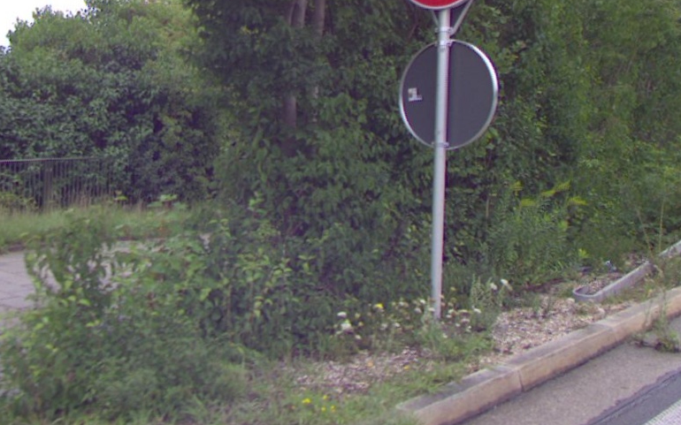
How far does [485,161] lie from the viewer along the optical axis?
9.20 metres

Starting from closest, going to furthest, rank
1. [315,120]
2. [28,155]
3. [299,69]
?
[299,69]
[315,120]
[28,155]

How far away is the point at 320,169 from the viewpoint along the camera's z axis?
663 centimetres

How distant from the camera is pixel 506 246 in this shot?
7.99 m

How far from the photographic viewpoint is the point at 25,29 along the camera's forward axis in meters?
16.1

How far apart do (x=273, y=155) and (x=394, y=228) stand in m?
2.15

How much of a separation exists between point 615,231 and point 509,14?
2.48 metres

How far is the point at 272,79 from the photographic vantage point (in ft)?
20.5

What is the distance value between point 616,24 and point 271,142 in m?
6.48

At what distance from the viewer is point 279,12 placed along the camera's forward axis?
6390mm

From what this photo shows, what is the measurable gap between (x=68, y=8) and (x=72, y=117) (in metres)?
2.41

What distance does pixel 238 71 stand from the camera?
21.3ft

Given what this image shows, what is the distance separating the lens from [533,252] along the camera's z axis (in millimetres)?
8186

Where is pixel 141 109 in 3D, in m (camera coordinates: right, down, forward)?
(-3.61, -1.80, 15.90)

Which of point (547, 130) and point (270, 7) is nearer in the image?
point (270, 7)

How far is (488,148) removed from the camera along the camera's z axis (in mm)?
8809

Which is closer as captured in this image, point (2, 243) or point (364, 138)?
point (364, 138)

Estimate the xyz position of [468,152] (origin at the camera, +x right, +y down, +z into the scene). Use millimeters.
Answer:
(1129, -549, 8557)

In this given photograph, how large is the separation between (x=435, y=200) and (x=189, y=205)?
10.8 ft

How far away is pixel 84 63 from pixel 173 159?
8.34 ft

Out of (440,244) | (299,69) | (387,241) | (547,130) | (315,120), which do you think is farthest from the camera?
(547,130)

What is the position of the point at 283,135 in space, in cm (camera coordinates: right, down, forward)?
(-43, -55, 673)

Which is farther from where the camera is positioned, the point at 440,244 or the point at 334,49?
the point at 440,244
